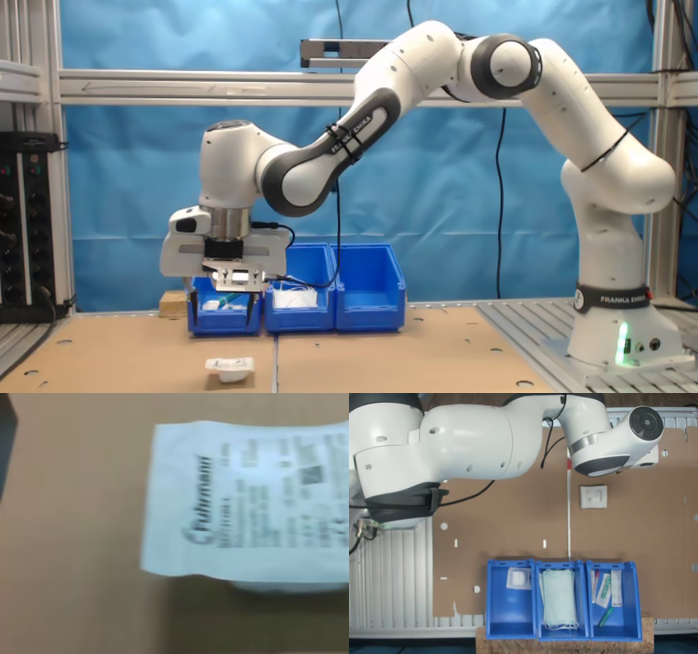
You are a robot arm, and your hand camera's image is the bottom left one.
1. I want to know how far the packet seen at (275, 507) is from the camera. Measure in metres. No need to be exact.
Around 0.23 metres.
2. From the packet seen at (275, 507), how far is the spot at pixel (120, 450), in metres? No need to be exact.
Just about 0.09 metres.
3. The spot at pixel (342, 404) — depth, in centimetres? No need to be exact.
That's 29 centimetres.
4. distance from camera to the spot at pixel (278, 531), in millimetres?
Approximately 223 millimetres.
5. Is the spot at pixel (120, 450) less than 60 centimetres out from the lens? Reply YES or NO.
YES.
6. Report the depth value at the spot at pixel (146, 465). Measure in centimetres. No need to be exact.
Around 28 centimetres.
